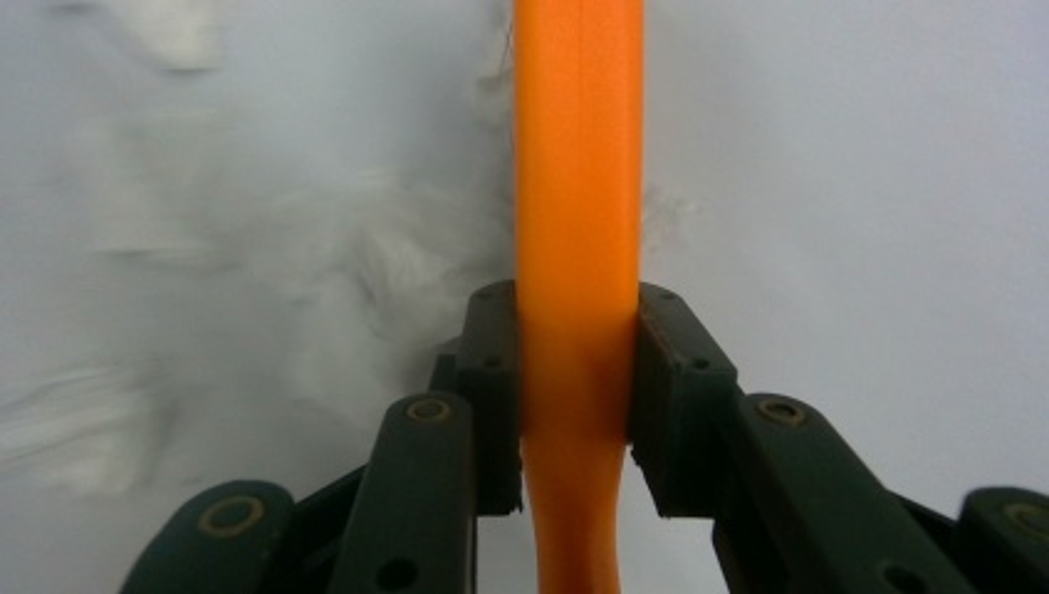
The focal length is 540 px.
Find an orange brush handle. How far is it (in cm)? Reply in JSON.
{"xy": [577, 248], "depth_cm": 8.9}
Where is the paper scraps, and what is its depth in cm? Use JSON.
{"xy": [308, 266], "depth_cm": 15.5}
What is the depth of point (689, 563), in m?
0.169
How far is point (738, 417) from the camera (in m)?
0.071
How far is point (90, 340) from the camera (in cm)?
15.1
